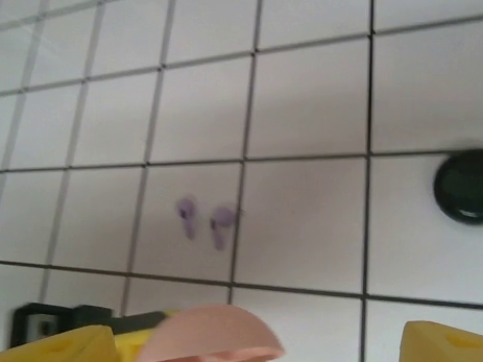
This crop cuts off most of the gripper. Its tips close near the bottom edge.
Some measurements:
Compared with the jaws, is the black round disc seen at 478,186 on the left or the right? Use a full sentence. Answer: From the hand's current position, the black round disc seen at 478,186 is to the right.
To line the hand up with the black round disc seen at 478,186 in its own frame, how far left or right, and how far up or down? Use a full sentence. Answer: The in-plane displacement from the gripper axis to the black round disc seen at 478,186 amounts to 5.4 inches to the right and 1.3 inches down.
